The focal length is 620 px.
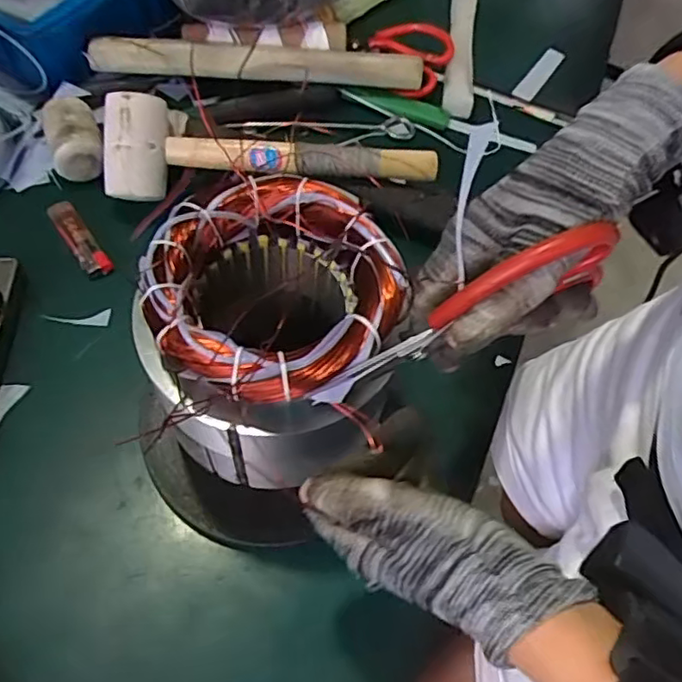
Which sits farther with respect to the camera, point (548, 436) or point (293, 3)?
point (293, 3)

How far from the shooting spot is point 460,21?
0.71m

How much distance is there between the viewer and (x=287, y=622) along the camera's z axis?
0.42 m

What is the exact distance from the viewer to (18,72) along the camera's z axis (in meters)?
0.61

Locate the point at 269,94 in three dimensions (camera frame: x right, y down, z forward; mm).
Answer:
(-73, -250, 624)

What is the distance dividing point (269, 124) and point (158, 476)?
367 mm

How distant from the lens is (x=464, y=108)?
0.66 metres

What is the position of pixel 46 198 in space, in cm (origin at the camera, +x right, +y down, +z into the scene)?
(-27.3, -13.2, 57.0)

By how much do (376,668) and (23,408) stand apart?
31.7 cm

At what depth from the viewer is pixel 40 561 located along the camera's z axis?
41.3 centimetres

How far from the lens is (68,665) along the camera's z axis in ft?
1.27

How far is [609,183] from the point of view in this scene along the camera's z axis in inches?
10.10

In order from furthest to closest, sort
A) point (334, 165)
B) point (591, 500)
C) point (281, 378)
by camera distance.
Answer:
point (334, 165) > point (591, 500) > point (281, 378)

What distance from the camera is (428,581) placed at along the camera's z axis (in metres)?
0.26

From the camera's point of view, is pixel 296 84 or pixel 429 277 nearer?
pixel 429 277

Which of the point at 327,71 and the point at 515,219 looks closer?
the point at 515,219

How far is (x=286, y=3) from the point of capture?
621mm

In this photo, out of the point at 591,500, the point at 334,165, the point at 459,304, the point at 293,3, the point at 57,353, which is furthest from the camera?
the point at 293,3

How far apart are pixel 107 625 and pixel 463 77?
623 mm

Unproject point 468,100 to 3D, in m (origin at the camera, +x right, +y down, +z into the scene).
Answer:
(0.137, -0.260, 0.666)

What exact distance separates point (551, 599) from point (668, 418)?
0.14 m

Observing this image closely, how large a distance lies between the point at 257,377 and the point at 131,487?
203mm

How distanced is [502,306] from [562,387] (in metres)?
0.28
